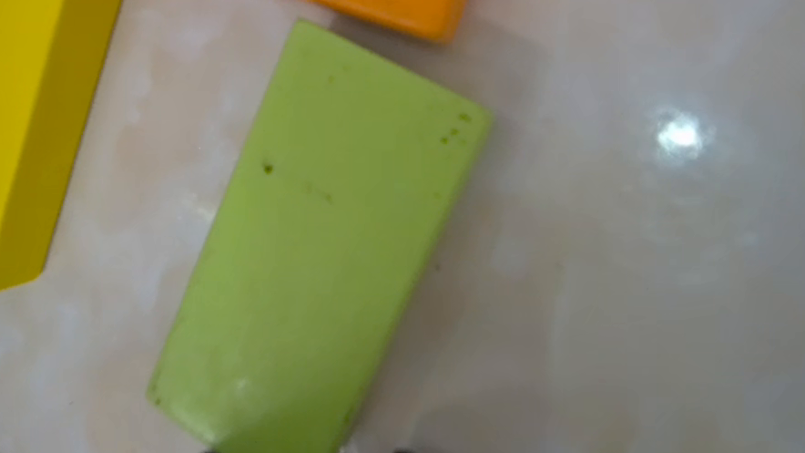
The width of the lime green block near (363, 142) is 0.030 meters.
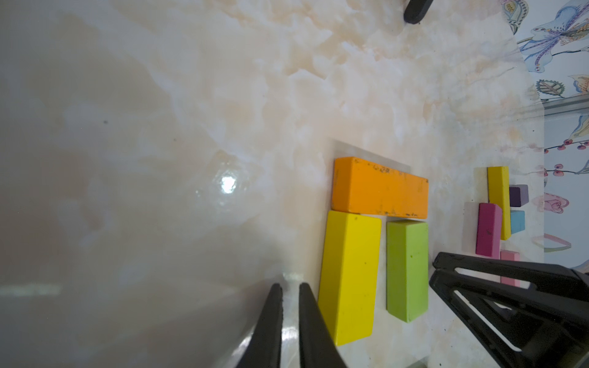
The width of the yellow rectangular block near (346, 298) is 0.032 meters.
